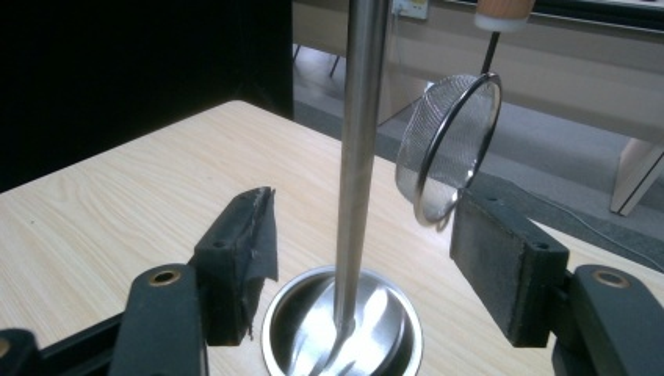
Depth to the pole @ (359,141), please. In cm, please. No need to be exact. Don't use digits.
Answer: eighteen centimetres
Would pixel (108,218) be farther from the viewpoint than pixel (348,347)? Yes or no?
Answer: yes
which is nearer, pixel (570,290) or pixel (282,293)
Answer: pixel (570,290)
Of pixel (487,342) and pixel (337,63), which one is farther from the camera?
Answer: pixel (337,63)
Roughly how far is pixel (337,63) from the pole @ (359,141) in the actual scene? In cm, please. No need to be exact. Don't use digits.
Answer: two hundred fifty-six centimetres
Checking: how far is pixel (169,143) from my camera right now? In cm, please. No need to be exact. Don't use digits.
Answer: fifty-six centimetres
